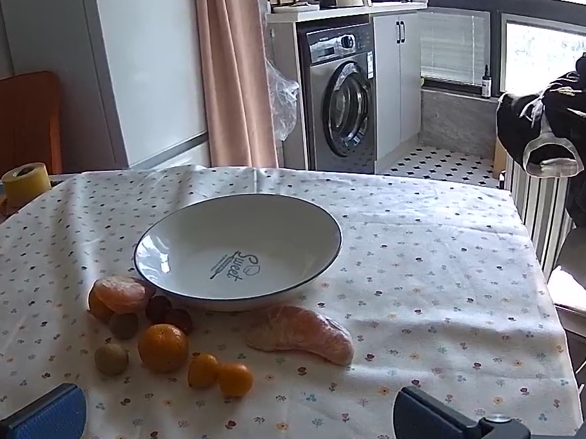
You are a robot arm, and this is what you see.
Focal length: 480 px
- Not the length, the width: how wide is the small orange @ [164, 343], in millimetres? Number only.
= 41
- depth from camera for the yellow tape roll @ [24, 183]
Give it in millimetres. Number only.
= 731
